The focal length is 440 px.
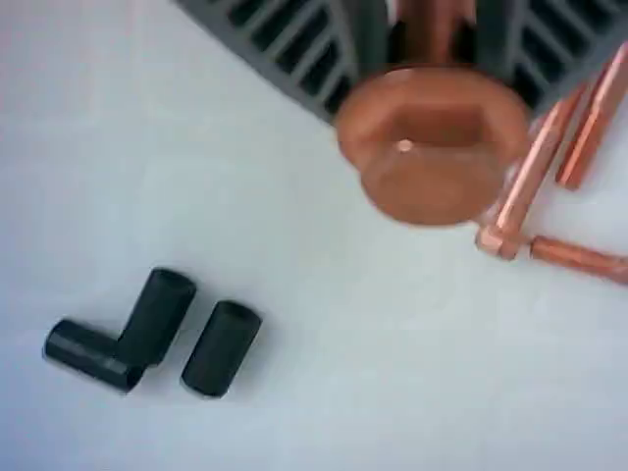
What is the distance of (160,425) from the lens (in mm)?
278

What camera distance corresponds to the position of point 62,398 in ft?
0.903

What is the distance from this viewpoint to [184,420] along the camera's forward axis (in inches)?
11.01

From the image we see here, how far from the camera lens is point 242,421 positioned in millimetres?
281

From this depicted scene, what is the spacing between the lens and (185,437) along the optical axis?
0.278m

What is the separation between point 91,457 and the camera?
27.2cm

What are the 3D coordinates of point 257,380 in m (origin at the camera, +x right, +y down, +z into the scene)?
(-0.036, 0.092, 0.283)

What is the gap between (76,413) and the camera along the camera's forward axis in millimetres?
275

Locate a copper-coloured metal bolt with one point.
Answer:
[432, 147]

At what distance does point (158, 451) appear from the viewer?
27.5 centimetres

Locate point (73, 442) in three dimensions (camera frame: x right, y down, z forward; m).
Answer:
(-0.147, 0.127, 0.272)

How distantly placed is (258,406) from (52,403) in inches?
4.99
